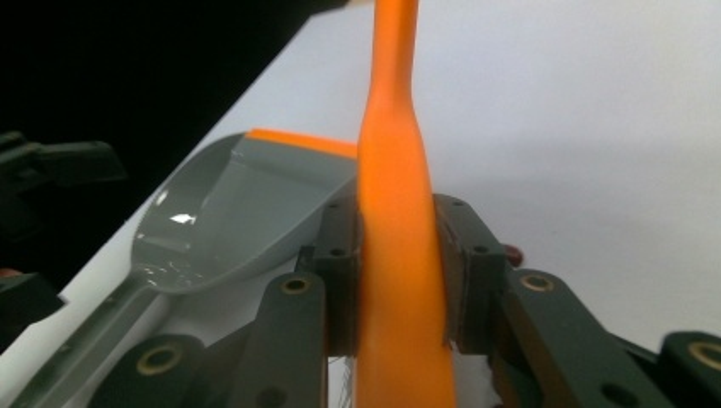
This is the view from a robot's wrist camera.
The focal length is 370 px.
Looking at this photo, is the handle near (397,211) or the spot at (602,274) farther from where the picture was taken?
The spot at (602,274), I'd say.
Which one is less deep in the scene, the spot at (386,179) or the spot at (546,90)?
Looks like the spot at (386,179).
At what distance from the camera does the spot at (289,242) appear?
Approximately 8.1 inches.
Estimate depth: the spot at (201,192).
It's roughly 12.4 inches from the lens.
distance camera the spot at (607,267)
5.4 inches or so.
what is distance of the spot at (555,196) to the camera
Maybe 6.5 inches.
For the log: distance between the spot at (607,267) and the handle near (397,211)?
roughly 4.0 inches
